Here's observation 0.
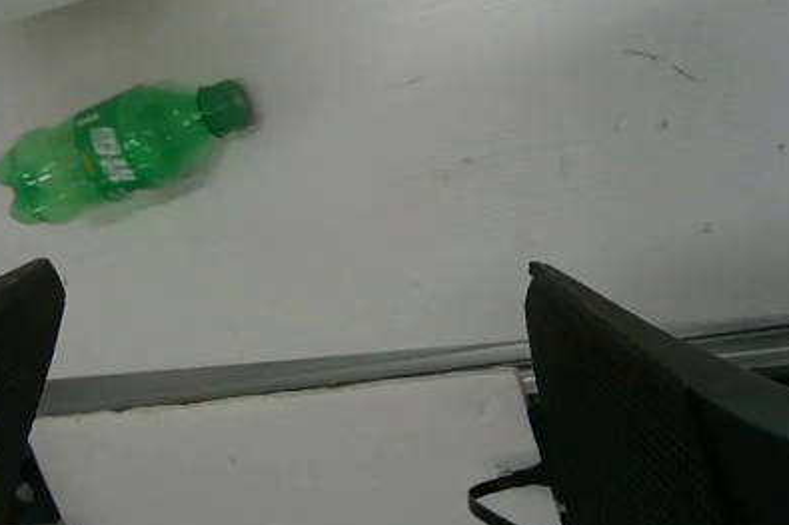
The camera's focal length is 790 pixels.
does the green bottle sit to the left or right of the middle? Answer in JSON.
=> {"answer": "left"}
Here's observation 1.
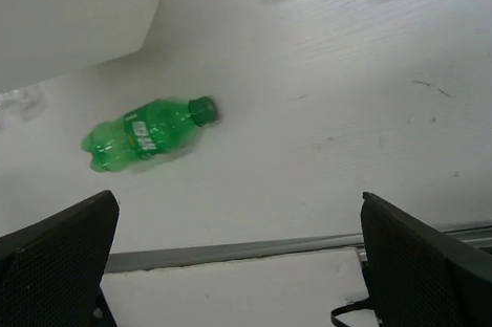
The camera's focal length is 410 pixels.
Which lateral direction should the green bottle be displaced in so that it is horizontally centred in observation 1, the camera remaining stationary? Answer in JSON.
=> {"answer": "right"}
